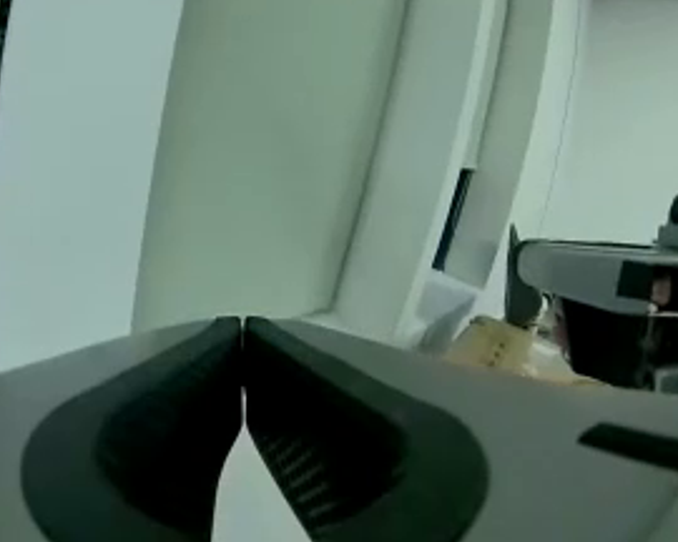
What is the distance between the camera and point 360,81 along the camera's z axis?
3.177 ft

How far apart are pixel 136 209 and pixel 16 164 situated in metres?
0.179

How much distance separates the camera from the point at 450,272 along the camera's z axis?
82.90 inches

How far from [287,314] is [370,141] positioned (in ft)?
1.908

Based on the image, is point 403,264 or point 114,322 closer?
point 114,322

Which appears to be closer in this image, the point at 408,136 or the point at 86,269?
the point at 86,269

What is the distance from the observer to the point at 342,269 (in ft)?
4.323

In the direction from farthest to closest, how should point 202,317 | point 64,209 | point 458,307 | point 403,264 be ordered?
point 458,307 > point 403,264 > point 202,317 > point 64,209

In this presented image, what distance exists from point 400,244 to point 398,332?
0.984ft

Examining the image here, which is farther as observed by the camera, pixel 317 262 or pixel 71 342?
pixel 317 262

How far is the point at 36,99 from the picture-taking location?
310 mm

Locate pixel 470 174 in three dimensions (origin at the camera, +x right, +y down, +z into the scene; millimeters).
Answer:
(679, -453, 1926)

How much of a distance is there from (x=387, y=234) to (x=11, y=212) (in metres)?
1.037

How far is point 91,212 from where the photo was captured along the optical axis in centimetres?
43.4

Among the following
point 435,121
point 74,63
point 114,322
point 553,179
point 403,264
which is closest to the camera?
point 74,63

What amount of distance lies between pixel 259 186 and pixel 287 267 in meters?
0.290

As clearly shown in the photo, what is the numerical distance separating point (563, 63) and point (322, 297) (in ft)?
6.191

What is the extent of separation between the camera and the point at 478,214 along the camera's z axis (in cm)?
195.8

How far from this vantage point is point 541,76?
1624 millimetres

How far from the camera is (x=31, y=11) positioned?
252 millimetres

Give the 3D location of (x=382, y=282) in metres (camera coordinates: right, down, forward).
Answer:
(0.138, 0.037, 1.280)

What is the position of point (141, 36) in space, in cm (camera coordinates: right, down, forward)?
(-23.9, -28.1, 36.2)

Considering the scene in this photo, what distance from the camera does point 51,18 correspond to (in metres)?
0.273
